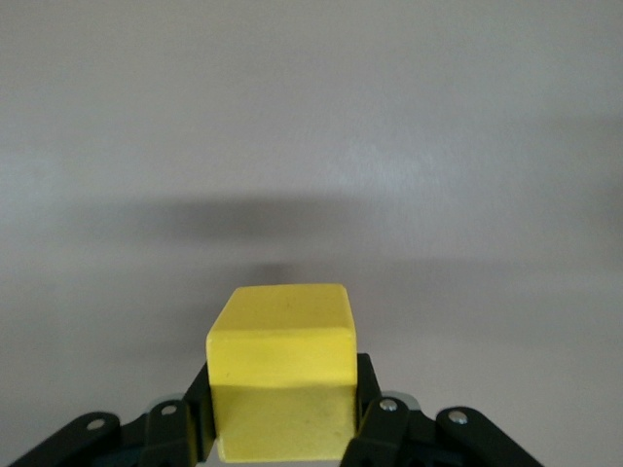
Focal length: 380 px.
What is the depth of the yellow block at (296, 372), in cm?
12.5
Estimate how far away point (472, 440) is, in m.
0.10
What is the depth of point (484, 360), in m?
0.27
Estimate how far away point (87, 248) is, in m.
0.27
